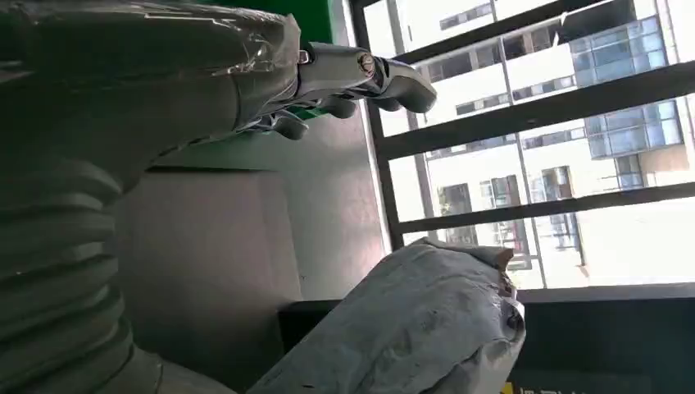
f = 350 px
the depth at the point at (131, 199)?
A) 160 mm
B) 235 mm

B)

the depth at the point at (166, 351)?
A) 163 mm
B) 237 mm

B)

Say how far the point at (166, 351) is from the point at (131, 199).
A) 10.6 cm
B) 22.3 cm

A)

